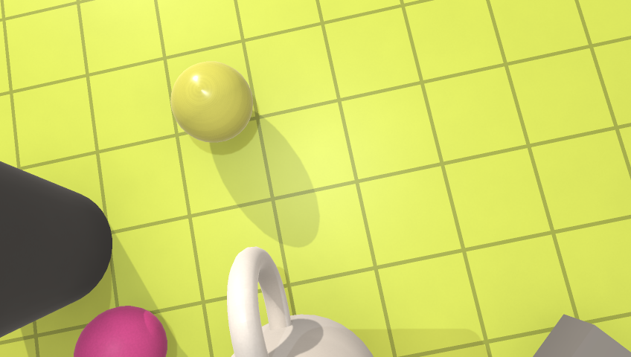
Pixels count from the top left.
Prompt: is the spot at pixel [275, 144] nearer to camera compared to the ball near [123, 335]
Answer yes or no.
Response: No

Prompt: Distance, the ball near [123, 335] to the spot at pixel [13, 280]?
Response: 55 millimeters

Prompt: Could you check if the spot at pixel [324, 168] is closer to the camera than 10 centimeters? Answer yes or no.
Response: No

